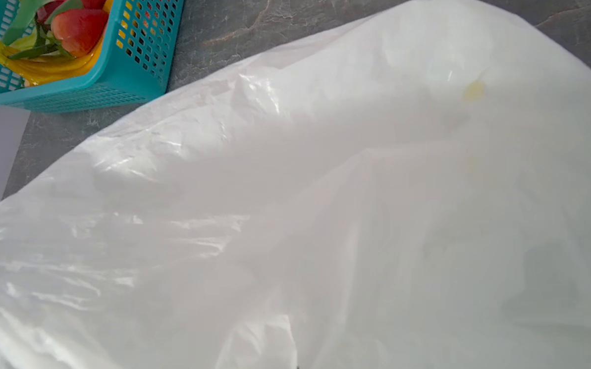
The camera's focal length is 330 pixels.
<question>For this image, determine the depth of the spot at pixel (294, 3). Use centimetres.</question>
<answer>Around 37.6 centimetres</answer>
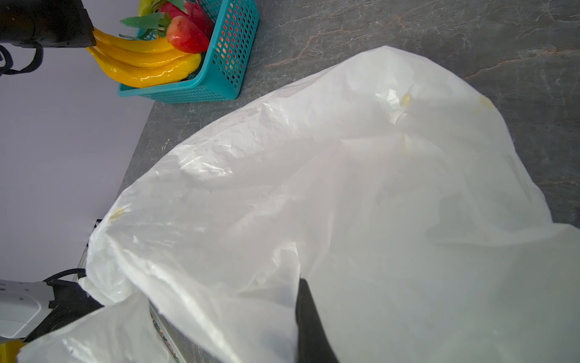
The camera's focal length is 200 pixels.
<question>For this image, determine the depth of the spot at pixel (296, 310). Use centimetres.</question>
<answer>Around 7.2 centimetres</answer>
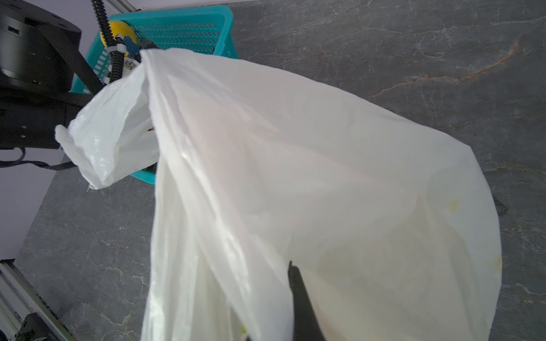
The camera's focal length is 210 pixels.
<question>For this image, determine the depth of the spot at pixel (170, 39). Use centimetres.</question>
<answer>Around 41.5 centimetres</answer>
